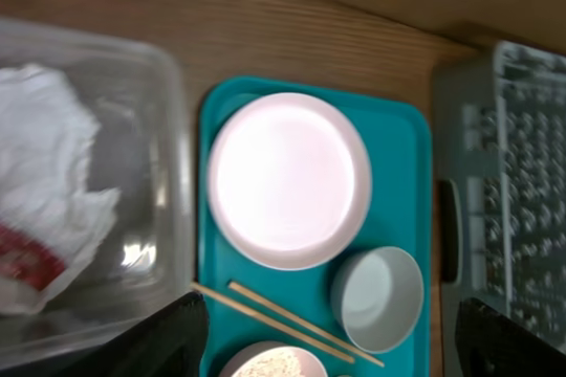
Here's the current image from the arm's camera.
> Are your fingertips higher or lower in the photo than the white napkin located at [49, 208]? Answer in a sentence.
The fingertips are lower in the photo.
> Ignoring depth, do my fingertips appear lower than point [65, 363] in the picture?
No.
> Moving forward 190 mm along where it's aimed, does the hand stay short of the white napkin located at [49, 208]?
no
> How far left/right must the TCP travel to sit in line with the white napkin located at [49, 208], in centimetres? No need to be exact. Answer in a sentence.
Lining my fingers up with the white napkin located at [49, 208] takes a sideways move of 21 cm left.
